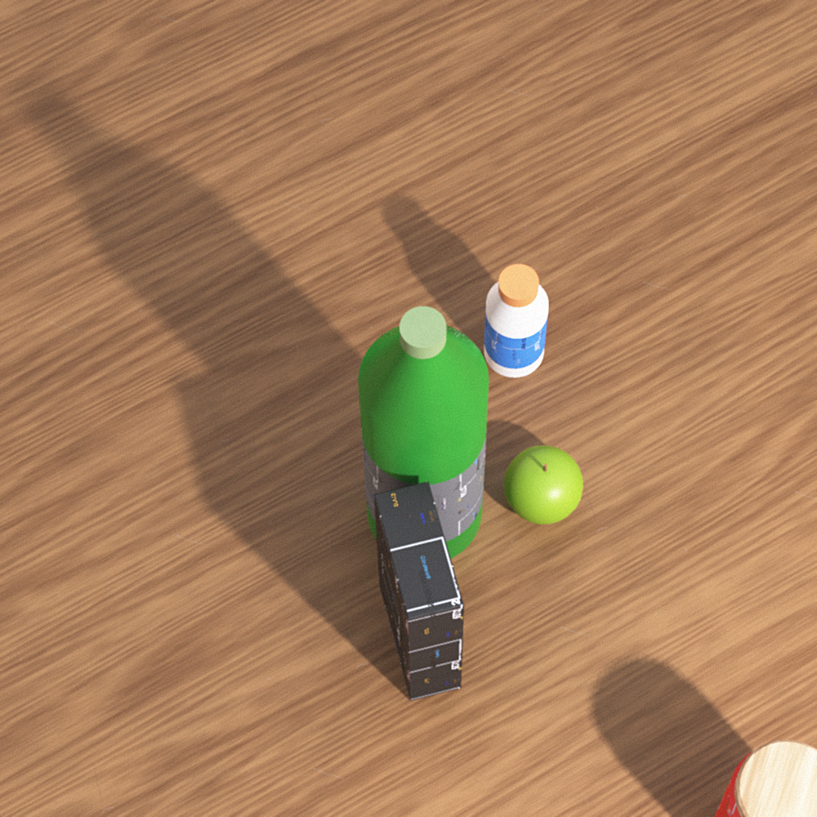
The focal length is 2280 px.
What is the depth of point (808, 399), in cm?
178.1
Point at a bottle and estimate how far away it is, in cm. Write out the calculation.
Position in the image: (426, 420)
Edge pixels: (361, 428), (485, 434)
Size in the image = √((485 - 361)² + (434 - 428)²) = 124 px
Actual size ≈ 8.5 cm
Depth = focal length · actual size / size in the image = 2280 · 8.5 / 124 = 156.3 cm
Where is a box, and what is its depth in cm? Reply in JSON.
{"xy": [419, 590], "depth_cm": 152.7}
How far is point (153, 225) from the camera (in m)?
1.852
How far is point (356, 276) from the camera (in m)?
1.831
